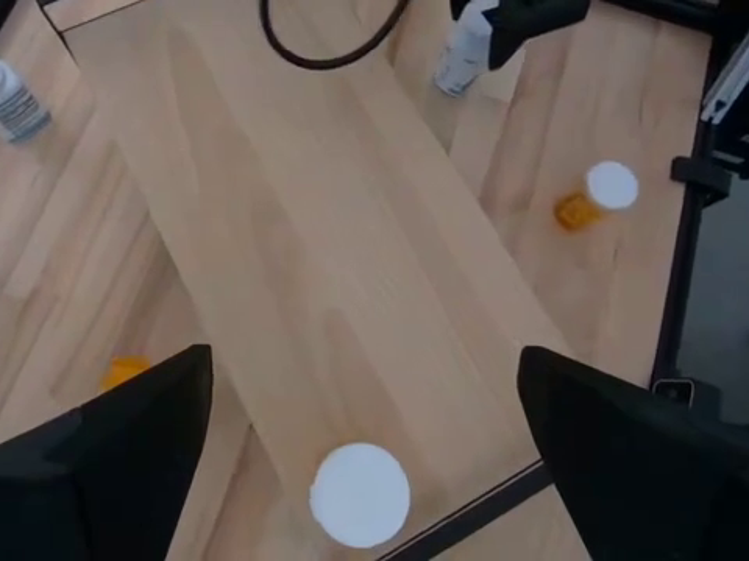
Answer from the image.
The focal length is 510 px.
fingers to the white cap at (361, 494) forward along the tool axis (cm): 8.7
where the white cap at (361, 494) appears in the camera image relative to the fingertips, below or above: below
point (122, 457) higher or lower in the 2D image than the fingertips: lower
